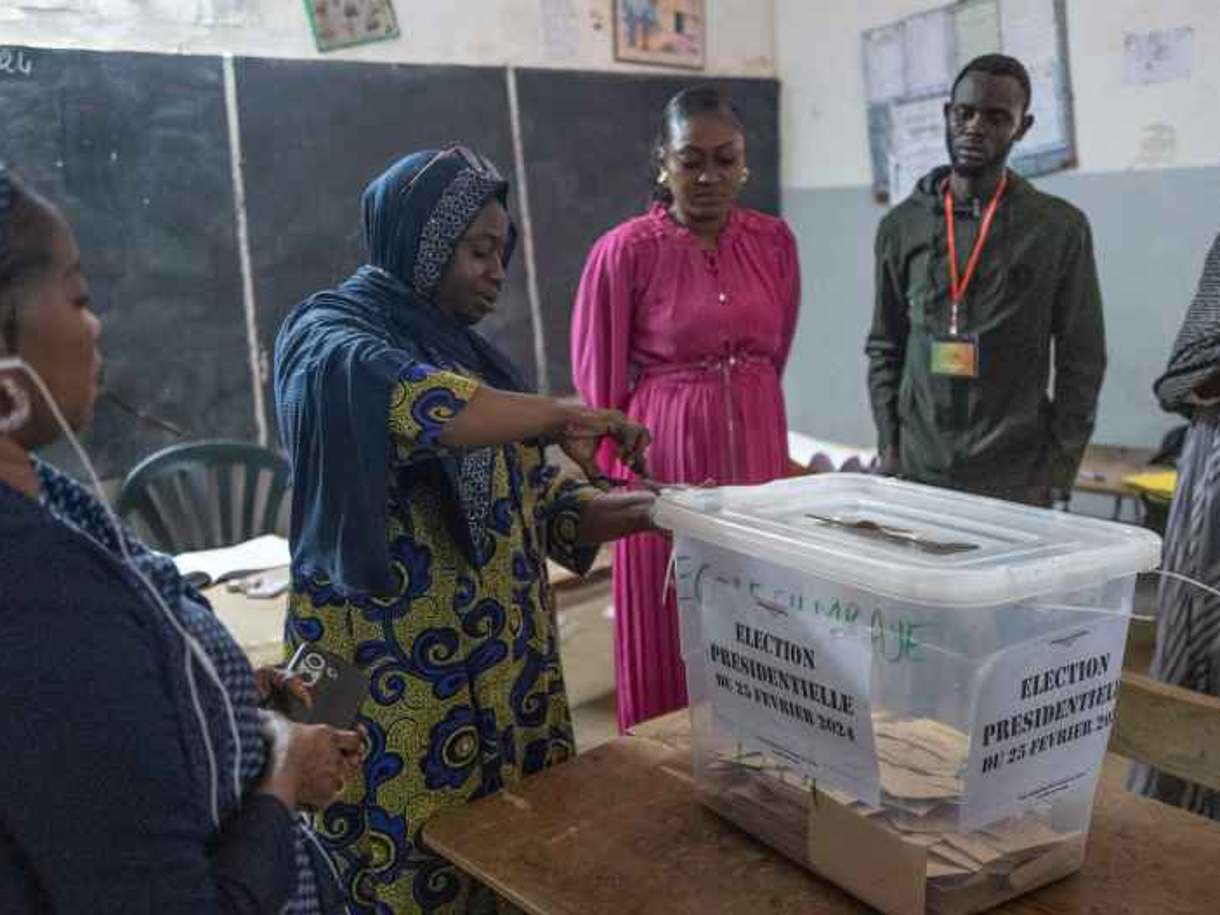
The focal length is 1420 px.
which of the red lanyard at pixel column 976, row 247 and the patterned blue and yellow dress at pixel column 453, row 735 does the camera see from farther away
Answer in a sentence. Comparing the patterned blue and yellow dress at pixel column 453, row 735 and the red lanyard at pixel column 976, row 247, the more distant object is the red lanyard.
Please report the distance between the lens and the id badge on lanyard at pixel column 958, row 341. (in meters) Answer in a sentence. Looking through the camera, the id badge on lanyard at pixel column 958, row 341 is about 2.88 metres away.
